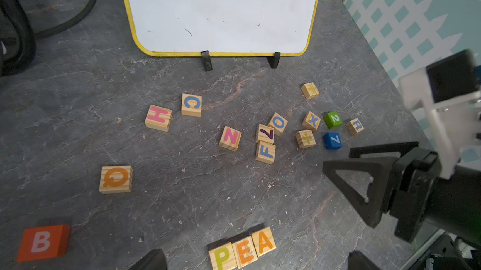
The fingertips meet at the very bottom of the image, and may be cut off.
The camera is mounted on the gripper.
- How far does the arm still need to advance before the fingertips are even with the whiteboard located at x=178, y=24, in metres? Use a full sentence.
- Depth-wise, along the approach, the whiteboard located at x=178, y=24 lies in front of the fingers by 0.28 metres.
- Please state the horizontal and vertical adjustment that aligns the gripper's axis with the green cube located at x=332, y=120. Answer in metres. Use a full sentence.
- To center the green cube located at x=332, y=120 on the tool axis, the gripper moves 0.17 metres right and 0.03 metres down.
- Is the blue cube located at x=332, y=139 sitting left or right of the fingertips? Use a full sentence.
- Measured against the claw, the blue cube located at x=332, y=139 lies right.
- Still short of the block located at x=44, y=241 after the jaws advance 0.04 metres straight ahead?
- yep
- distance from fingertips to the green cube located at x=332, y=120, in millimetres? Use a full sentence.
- The gap between the jaw tips and the green cube located at x=332, y=120 is about 368 millimetres.
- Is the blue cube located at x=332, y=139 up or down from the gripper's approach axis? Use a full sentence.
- In the gripper's own frame, pointing straight at the blue cube located at x=332, y=139 requires the gripper to move down.
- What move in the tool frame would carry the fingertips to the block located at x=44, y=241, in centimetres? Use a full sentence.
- The TCP reaches the block located at x=44, y=241 after a tool-frame translation of 21 centimetres left, 7 centimetres down and 7 centimetres forward.
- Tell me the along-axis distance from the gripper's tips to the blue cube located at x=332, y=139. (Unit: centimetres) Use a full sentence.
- The approach depth from the fingertips to the blue cube located at x=332, y=139 is about 29 centimetres.
